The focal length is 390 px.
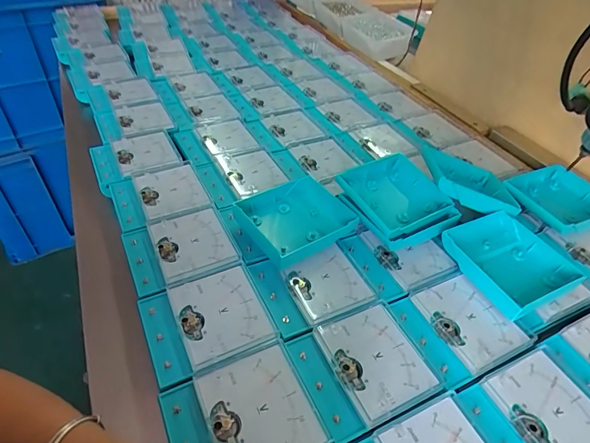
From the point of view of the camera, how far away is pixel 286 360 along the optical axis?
351 millimetres

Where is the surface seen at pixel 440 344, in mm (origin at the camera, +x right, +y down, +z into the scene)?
(141, 119, 376)

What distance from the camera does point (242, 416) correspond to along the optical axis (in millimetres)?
313

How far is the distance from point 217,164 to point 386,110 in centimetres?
34.5

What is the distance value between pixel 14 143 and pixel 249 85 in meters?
0.84

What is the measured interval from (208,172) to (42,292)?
40.08 inches

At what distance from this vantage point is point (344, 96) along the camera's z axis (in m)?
0.75

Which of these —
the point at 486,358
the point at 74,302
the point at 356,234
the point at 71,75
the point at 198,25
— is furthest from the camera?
the point at 74,302

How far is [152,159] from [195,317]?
28.1 cm

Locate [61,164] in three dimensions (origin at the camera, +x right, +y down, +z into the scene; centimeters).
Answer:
(-72.2, -17.7, 119.5)

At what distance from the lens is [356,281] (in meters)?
0.42

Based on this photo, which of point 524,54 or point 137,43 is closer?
point 524,54

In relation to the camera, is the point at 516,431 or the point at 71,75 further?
the point at 71,75

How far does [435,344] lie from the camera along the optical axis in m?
0.38

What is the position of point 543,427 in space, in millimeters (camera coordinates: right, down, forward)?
(207, 172, 323)

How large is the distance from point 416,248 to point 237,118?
0.38 metres

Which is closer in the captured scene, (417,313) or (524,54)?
(417,313)

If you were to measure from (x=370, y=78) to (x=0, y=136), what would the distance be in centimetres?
105.0

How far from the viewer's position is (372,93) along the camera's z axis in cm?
77.4

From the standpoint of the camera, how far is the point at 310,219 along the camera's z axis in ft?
1.56

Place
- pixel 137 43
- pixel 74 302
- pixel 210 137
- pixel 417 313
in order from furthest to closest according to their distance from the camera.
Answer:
pixel 74 302, pixel 137 43, pixel 210 137, pixel 417 313

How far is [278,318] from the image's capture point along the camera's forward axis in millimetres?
381

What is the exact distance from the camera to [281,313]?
1.268ft
